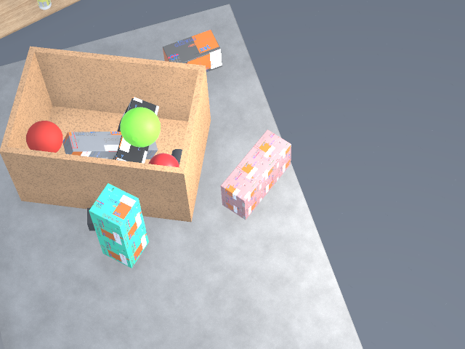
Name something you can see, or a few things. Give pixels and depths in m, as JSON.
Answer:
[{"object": "box", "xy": [195, 51], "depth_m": 2.503}]

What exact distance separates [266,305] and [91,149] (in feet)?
1.59

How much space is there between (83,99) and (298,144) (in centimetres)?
112.3

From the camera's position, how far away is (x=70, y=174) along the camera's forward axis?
2.27 metres

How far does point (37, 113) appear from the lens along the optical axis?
2414 mm

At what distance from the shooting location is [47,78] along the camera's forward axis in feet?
7.96

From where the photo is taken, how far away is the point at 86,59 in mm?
2331

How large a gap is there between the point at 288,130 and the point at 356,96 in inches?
10.01

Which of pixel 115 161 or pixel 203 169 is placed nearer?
pixel 115 161

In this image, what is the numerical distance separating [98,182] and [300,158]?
1259 millimetres

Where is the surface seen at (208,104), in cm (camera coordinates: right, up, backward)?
(-5.4, 15.4, -242.0)

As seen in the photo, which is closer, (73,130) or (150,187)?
(150,187)

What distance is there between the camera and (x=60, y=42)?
3.68m

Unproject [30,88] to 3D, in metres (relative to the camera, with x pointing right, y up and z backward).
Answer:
(-0.430, 0.184, -2.344)

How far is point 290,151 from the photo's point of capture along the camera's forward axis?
2382 mm

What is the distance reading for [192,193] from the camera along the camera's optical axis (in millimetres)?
2347

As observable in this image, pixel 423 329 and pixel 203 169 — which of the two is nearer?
pixel 203 169

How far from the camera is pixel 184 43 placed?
8.248 ft
